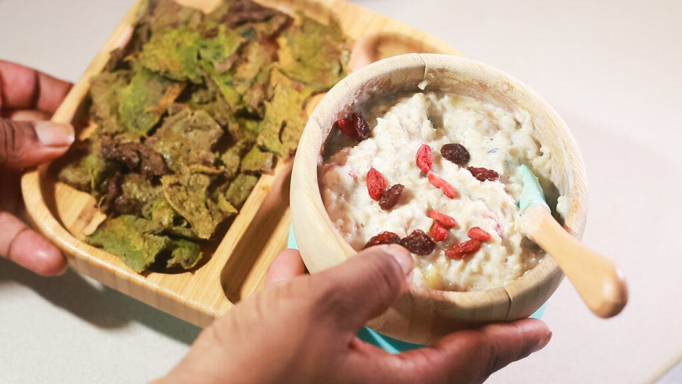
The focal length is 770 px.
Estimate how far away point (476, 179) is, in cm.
31.8
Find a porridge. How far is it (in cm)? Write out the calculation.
Position in the image: (437, 187)
Endpoints: (328, 144), (563, 214)
Span in the image = sqrt((563 - 328)^2 + (214 - 144)^2) = 245 px
Actual span ≈ 10.0 cm
Distance = focal length * actual span / span in the image = 770 * 10.0 / 245 = 31.4 cm
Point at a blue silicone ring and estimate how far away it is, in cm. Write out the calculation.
Position in the image: (387, 340)
Endpoints: (286, 246), (540, 318)
Span in the image = sqrt((540 - 286)^2 + (318 - 246)^2) = 264 px
Actual span ≈ 11.8 cm
Distance = focal length * actual span / span in the image = 770 * 11.8 / 264 = 34.4 cm
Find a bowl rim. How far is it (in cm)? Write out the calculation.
Position in the image: (464, 67)
Endpoints: (309, 119), (583, 229)
Span in the image = sqrt((583 - 309)^2 + (229 - 119)^2) = 295 px
Actual span ≈ 11.7 cm
Distance = focal length * actual span / span in the image = 770 * 11.7 / 295 = 30.5 cm
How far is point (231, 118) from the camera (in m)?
0.419
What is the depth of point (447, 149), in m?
0.329
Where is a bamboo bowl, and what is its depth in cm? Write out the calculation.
Position in the image: (423, 301)
Endpoints: (369, 65), (503, 320)
Span in the image = sqrt((503 - 369)^2 + (320 - 65)^2) = 288 px
Actual span ≈ 11.2 cm
Distance = focal length * actual span / span in the image = 770 * 11.2 / 288 = 29.9 cm
